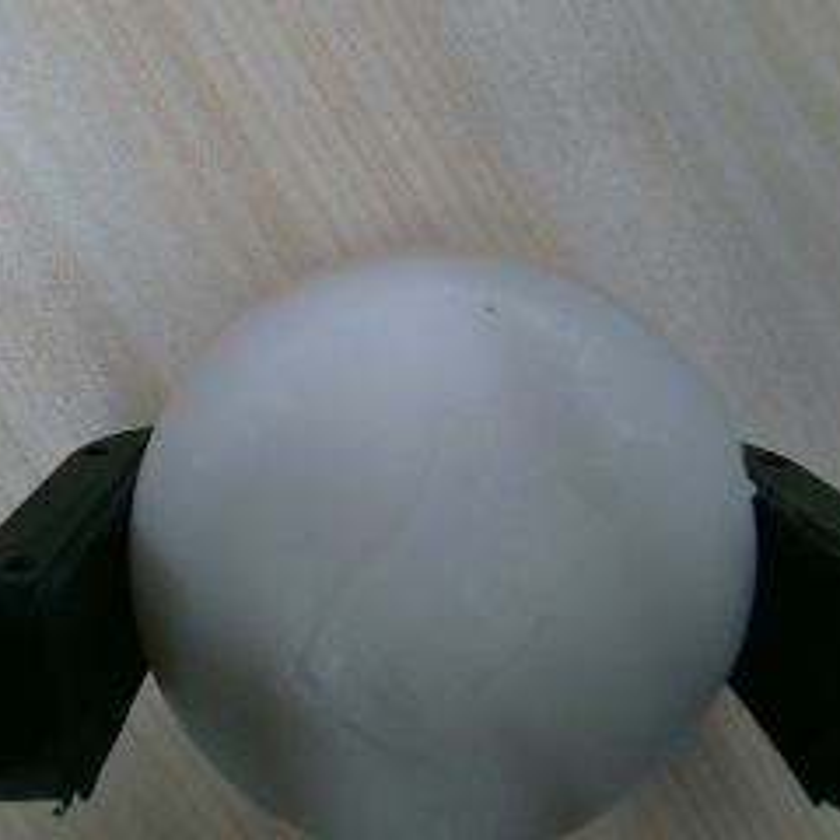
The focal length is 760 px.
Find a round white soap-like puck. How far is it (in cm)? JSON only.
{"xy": [442, 533], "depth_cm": 6.7}
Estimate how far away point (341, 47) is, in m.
0.100
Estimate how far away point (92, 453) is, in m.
0.102
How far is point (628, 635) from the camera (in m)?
0.068
